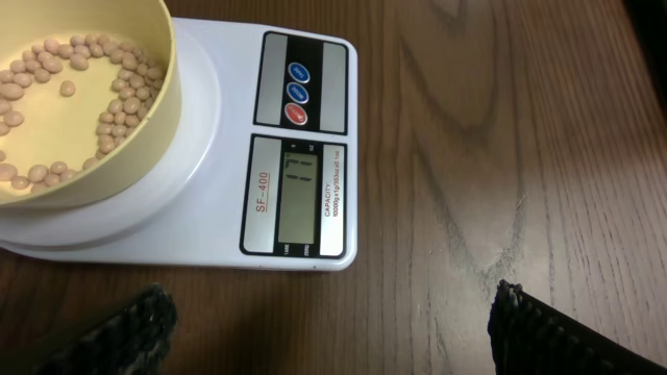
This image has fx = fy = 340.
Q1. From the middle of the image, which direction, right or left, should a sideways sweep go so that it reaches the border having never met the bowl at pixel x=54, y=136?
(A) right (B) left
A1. A

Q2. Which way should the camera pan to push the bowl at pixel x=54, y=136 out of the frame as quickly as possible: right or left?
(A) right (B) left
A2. A

